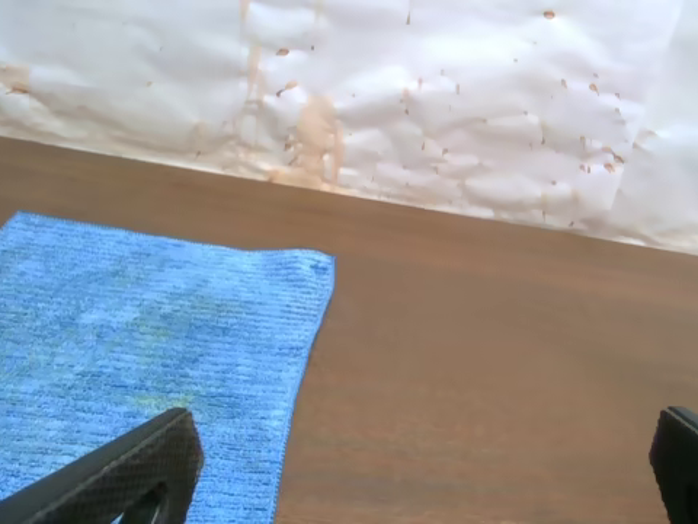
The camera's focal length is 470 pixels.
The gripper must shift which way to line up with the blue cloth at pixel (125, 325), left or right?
Left
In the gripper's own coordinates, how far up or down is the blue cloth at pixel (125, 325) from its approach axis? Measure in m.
0.119 m down
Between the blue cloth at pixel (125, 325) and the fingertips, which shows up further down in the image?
The fingertips
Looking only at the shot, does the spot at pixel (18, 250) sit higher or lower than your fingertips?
Higher
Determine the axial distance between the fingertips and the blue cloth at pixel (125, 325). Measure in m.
0.200 m
